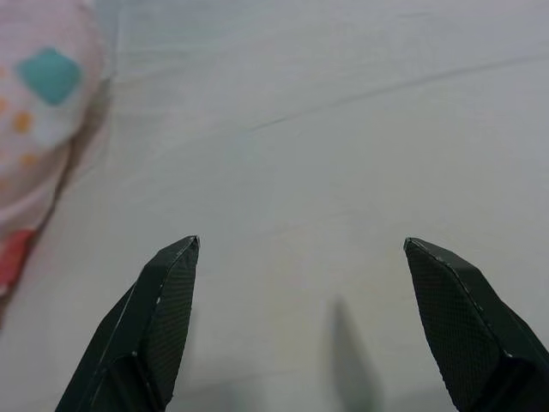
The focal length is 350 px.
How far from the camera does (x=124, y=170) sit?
10.67 inches

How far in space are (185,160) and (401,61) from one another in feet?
0.633

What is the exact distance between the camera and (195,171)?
0.827 ft

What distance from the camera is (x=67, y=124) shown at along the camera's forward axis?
291mm

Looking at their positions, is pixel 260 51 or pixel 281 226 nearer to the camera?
pixel 281 226

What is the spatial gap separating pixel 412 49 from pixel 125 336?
1.023 feet

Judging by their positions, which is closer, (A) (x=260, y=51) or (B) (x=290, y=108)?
(B) (x=290, y=108)

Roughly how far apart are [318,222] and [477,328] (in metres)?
0.130

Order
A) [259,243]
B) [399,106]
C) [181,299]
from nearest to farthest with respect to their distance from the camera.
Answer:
[181,299] → [259,243] → [399,106]

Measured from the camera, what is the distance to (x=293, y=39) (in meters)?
0.351

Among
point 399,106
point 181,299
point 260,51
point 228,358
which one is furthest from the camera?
point 260,51

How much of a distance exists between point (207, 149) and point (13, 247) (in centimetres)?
14.7

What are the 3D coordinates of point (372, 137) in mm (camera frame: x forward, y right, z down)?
(234, 68, -43)

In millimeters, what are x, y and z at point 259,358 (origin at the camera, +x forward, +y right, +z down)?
(158, -6, 71)

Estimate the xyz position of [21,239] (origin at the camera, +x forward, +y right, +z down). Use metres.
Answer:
(0.244, -0.175, 0.026)

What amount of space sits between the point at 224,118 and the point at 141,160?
74mm

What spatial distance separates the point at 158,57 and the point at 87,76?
9.4cm

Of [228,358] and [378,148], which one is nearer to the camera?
[228,358]

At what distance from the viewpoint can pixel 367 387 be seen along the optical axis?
0.143 m

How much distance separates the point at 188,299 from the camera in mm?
95

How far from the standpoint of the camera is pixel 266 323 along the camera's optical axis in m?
0.167

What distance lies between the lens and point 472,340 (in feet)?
0.239

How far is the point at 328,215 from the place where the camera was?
201 mm
